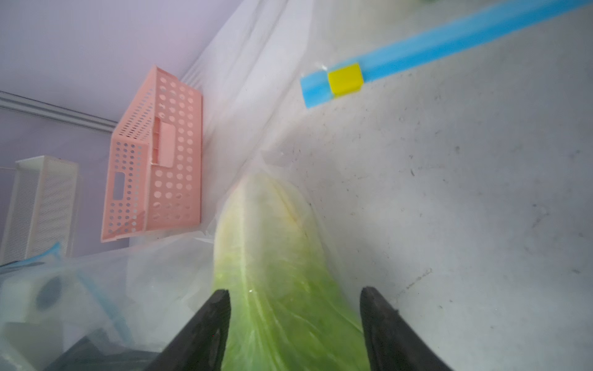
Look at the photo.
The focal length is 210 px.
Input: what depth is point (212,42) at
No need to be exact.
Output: About 40 cm from the camera.
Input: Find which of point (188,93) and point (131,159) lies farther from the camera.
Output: That would be point (131,159).
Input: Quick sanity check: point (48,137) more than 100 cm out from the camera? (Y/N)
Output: N.
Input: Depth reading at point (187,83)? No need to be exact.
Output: The camera is 46 cm from point (187,83).
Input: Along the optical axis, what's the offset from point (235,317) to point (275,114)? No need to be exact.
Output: 11 cm farther.
